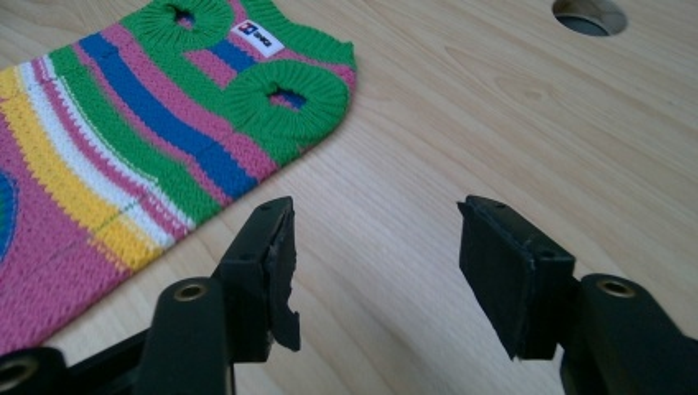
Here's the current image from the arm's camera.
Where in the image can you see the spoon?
Not found.
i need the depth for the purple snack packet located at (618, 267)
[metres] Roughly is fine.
Purple snack packet not visible.
